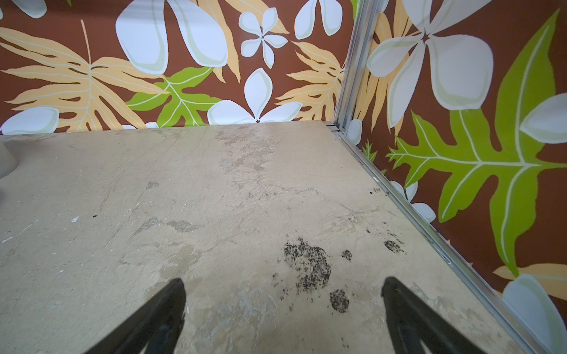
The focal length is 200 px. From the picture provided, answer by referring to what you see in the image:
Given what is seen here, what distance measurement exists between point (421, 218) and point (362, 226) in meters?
0.156

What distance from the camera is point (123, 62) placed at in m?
0.373

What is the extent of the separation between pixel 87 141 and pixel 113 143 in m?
0.046

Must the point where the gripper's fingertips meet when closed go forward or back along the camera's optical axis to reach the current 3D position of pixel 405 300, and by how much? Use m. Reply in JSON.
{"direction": "back", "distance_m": 0.018}

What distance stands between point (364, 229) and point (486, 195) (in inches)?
6.16

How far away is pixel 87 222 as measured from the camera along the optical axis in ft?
0.766

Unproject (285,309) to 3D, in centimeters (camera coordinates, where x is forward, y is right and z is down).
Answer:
(18.0, 0.2, 11.3)

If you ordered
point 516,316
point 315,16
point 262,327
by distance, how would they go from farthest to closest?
point 315,16
point 516,316
point 262,327

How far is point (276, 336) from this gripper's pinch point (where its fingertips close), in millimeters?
102

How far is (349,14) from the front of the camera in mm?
416

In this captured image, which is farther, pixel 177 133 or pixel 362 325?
pixel 177 133

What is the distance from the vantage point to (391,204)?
291 millimetres

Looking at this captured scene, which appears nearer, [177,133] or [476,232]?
[476,232]

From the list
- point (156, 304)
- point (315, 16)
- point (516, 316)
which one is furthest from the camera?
point (315, 16)

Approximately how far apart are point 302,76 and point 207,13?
21.8 cm

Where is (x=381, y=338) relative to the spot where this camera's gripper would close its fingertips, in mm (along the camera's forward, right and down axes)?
(74, 84, 78)

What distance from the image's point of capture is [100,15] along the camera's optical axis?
331 mm

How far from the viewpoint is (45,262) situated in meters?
0.196

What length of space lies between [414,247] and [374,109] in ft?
0.974

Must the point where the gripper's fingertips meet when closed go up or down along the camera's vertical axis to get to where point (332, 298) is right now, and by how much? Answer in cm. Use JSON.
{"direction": "down", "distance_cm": 5.9}

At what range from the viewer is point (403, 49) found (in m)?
0.350

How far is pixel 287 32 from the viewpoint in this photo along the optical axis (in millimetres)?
408

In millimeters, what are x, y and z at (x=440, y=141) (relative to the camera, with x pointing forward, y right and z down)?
(300, 237, -49)

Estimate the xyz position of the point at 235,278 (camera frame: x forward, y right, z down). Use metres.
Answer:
(0.197, -0.047, 0.095)

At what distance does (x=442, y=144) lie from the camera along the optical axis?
0.978ft

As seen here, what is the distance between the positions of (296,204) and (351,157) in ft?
0.543

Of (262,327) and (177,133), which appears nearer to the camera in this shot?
(262,327)
